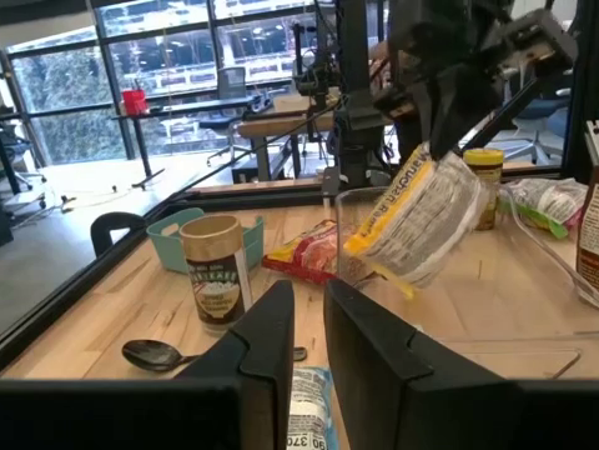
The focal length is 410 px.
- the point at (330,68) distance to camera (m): 0.67
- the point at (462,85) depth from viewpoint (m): 0.36
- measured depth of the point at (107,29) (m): 4.08
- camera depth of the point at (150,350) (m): 0.36
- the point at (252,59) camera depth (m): 4.14
